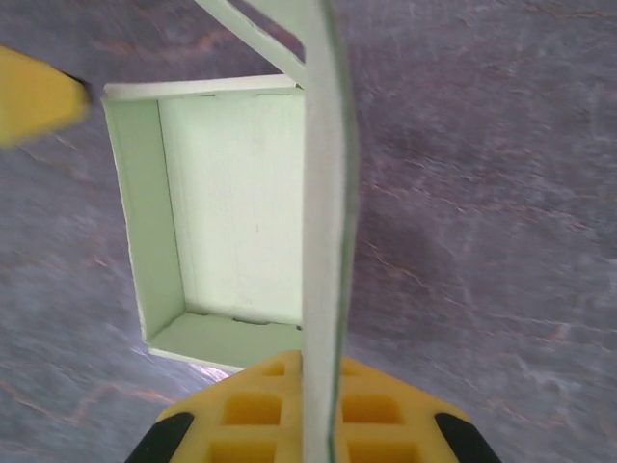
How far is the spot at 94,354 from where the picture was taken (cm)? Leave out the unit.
28.2
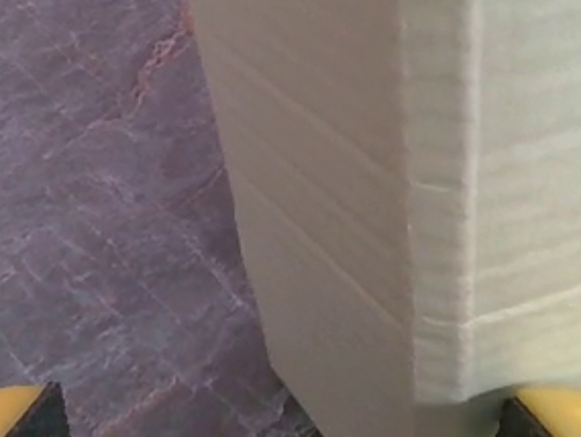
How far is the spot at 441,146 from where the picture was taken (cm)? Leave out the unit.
7.1
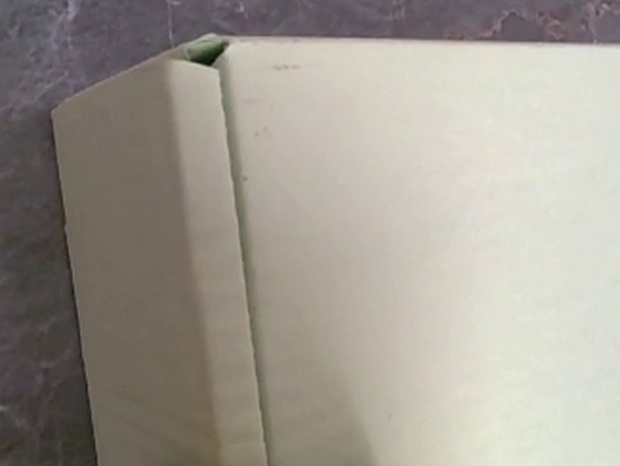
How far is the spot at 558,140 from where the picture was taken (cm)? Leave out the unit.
11.8
